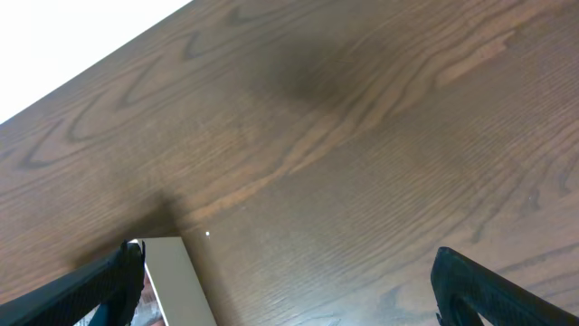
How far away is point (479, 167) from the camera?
1.139ft

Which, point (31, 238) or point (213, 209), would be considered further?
point (31, 238)

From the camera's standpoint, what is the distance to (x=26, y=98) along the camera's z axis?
1.692 feet

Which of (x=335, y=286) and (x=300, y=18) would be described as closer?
(x=335, y=286)

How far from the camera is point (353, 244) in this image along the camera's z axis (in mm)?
359

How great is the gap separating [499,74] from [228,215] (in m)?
0.394

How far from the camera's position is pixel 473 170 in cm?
34.8

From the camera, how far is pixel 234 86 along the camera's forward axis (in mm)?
441

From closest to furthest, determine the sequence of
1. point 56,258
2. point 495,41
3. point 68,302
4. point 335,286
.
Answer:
point 68,302, point 335,286, point 495,41, point 56,258

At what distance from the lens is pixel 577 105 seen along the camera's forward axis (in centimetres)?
33.9

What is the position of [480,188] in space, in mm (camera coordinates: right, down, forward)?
(228, 32, 342)

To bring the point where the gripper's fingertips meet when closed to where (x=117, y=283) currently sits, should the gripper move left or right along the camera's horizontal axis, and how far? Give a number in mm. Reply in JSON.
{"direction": "left", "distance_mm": 48}

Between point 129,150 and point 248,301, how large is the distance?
0.947ft

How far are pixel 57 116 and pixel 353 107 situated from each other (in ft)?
1.634

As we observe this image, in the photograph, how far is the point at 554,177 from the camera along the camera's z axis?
0.329m

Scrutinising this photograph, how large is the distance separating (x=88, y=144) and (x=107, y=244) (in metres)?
0.168

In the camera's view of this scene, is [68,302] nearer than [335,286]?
Yes

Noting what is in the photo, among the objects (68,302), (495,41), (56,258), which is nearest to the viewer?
(68,302)

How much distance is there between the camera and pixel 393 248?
1.143 ft

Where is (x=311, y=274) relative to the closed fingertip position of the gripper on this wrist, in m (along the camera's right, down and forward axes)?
(0.031, 0.104, 0.266)

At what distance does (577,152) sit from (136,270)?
447mm

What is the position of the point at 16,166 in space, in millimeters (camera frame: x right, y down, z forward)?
(-462, 8, 497)

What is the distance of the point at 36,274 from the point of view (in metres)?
0.442

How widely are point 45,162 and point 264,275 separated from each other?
417 mm

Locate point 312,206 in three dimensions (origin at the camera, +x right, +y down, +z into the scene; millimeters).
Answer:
(33, 58, 379)

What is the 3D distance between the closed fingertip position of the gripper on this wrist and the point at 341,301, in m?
0.292

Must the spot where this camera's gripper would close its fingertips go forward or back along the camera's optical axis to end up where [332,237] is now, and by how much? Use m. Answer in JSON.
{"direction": "forward", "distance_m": 0.271}
